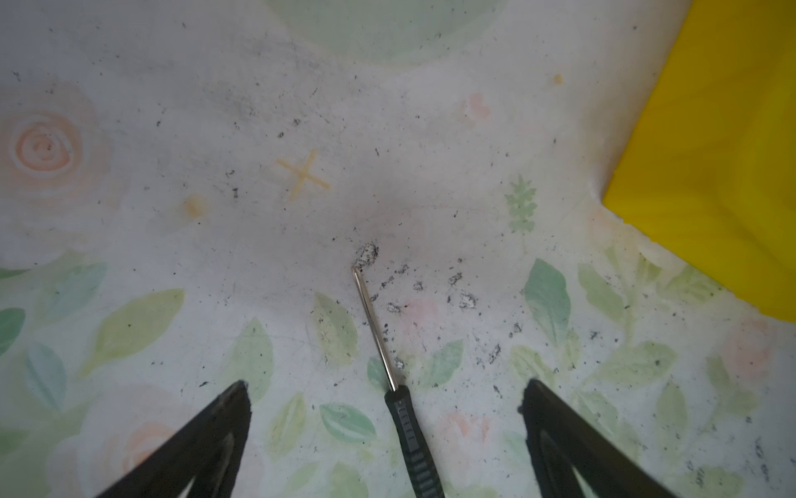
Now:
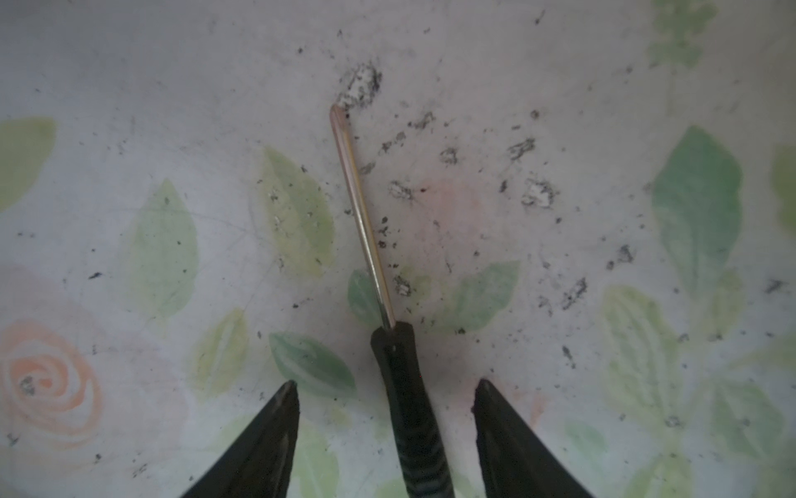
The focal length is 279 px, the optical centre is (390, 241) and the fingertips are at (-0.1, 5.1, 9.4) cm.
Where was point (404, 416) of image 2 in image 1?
[409, 445]
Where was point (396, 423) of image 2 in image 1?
[405, 450]
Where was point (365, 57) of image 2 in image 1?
[369, 239]
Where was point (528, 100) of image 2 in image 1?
[455, 253]
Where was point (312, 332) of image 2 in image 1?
[346, 400]
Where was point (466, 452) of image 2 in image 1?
[448, 465]
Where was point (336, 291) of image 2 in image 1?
[360, 372]
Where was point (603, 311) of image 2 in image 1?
[511, 361]
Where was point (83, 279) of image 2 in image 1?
[195, 387]
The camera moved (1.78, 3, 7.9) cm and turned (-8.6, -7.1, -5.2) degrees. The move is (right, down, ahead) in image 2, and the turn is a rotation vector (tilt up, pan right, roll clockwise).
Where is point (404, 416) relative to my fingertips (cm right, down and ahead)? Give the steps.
Same point in image 1: (409, 445)
Lens distortion: small, but non-square pixels can throw off triangulation
Depth by eye ≈ 10.1 cm
Right of the camera ≈ 0.5 cm
Down from the camera ≈ 5.9 cm
Offset = (right, down, depth) - fingertips = (0.5, 5.9, 10.1) - (-0.1, 5.1, 9.4) = (0.6, 0.8, 0.7) cm
Is that point where the fingertips would close? maybe
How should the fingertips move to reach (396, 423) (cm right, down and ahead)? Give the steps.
Same point in image 1: (405, 450)
Lens distortion: small, but non-square pixels can throw off triangulation
Depth by eye ≈ 10.2 cm
Right of the camera ≈ 0.2 cm
Down from the camera ≈ 6.2 cm
Offset = (right, down, depth) - fingertips = (0.2, 6.2, 10.2) - (-0.1, 5.1, 9.4) = (0.3, 1.1, 0.8) cm
Is that point where the fingertips would close? maybe
